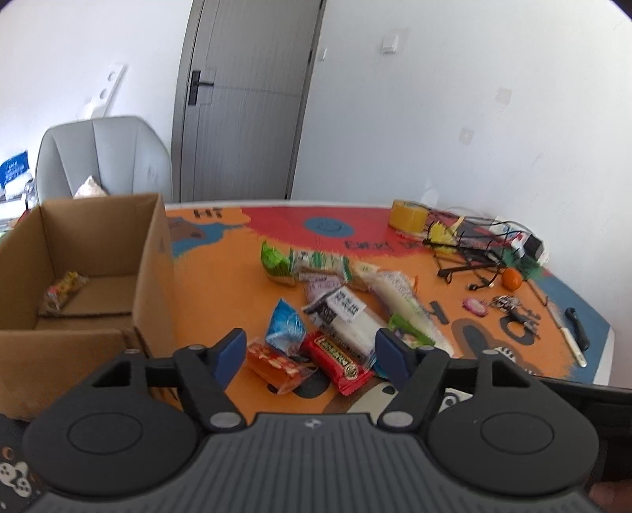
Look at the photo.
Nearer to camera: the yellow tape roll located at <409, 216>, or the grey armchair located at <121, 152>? The yellow tape roll
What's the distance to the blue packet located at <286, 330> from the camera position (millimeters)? Roughly 245 mm
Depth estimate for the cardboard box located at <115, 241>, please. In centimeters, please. Roughly 27.3 cm
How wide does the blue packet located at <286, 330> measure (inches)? Roughly 1.3 in
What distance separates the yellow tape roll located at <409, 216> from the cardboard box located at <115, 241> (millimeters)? Roughly 523 mm
